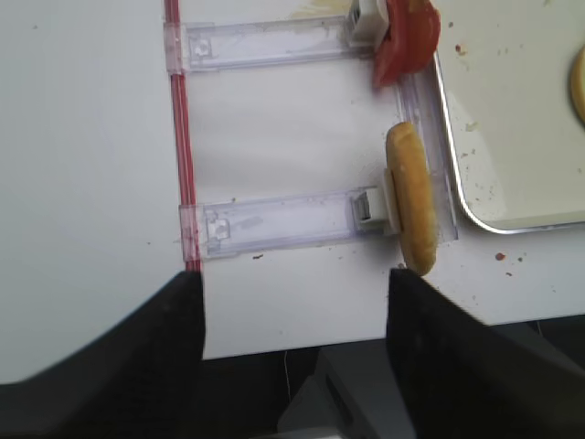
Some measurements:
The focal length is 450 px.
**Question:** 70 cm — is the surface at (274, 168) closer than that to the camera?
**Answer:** Yes.

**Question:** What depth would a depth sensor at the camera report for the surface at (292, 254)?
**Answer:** 31.1 cm.

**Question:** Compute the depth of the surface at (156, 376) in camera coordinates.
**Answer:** 8.3 cm.

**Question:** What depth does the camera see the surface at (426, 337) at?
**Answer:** 9.1 cm.

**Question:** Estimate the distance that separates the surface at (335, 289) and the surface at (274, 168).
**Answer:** 9.5 cm.

